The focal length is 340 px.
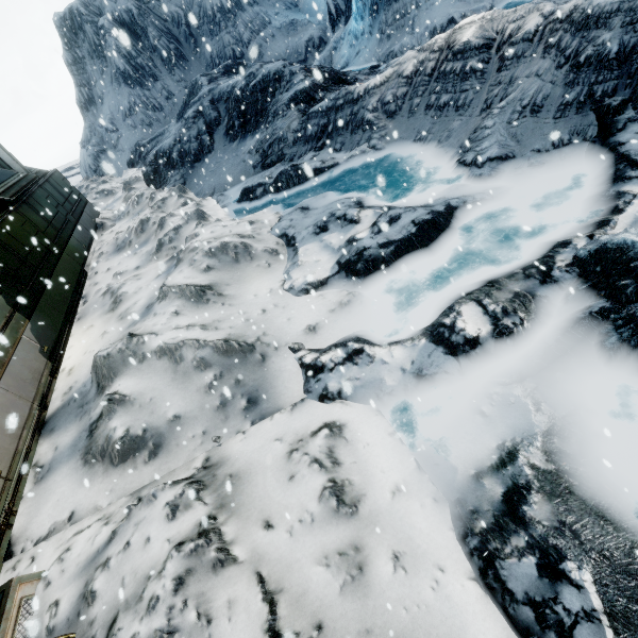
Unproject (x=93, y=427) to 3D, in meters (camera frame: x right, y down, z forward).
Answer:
(-3.96, 1.91, 5.87)

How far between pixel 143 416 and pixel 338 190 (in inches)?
325

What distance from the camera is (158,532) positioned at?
150 inches

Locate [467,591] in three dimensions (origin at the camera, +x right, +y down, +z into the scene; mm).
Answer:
(1400, 2578, 3201)

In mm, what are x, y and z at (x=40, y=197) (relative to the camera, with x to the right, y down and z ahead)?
(-10734, -4689, 13028)

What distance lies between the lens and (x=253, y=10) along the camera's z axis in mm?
27361

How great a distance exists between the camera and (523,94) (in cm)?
789

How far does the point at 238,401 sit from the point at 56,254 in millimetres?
10116

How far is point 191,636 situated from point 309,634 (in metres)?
1.08

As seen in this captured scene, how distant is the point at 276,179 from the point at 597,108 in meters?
8.68

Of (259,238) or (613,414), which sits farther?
(259,238)

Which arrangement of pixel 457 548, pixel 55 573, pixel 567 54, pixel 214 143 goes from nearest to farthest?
pixel 457 548 → pixel 55 573 → pixel 567 54 → pixel 214 143

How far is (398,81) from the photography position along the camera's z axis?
440 inches

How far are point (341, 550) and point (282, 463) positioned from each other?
132 cm

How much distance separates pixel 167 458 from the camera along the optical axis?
5.33m

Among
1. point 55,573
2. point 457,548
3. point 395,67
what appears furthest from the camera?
point 395,67

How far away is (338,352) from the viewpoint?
5.60 meters

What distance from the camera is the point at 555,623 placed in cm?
265

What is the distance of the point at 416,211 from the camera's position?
7.22 meters

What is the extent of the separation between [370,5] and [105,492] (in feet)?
78.7

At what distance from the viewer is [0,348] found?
7078mm

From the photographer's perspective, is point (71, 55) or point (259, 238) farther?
point (71, 55)

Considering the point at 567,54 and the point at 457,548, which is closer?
the point at 457,548
